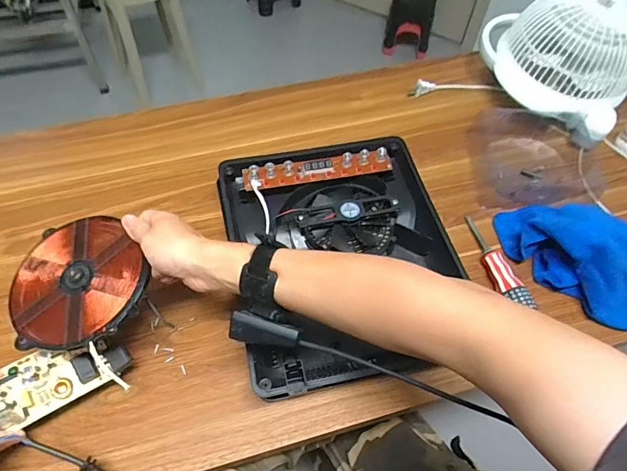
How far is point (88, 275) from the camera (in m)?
0.453
